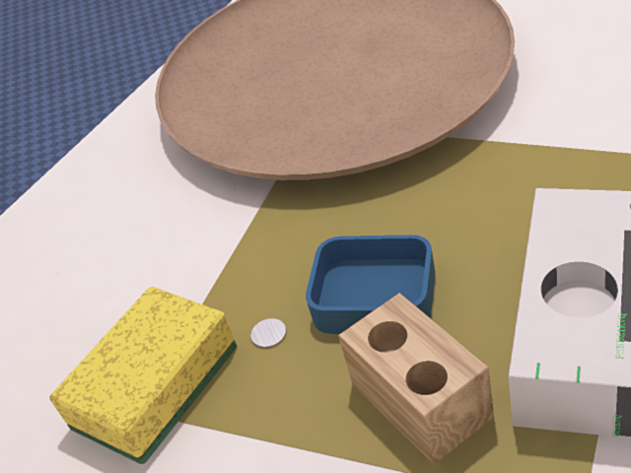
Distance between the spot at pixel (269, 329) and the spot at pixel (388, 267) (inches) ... 3.2 inches
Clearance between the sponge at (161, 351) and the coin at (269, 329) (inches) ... 0.4 inches
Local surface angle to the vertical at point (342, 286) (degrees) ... 90 degrees
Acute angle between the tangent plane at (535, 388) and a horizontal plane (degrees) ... 90 degrees
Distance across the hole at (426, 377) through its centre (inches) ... 0.8 inches
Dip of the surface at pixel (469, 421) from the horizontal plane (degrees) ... 90 degrees
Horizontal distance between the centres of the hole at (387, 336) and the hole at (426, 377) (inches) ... 1.3 inches
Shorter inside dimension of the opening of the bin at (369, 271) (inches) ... 2.1 inches
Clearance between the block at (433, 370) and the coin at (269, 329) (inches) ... 2.2 inches
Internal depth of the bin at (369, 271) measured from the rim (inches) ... 0.7 inches
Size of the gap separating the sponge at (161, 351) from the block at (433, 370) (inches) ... 3.0 inches
